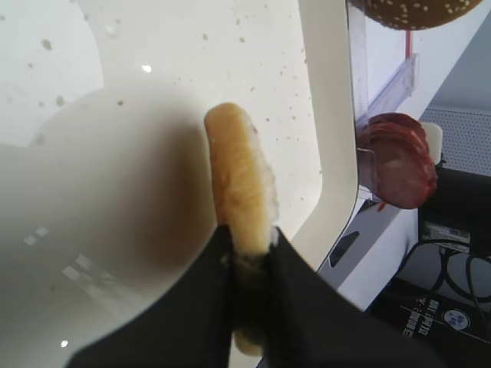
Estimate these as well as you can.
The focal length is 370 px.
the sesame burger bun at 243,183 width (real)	1.8 cm
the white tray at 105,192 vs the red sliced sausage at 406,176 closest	The white tray
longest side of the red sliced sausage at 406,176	7.3 cm
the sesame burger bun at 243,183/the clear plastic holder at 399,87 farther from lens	The clear plastic holder
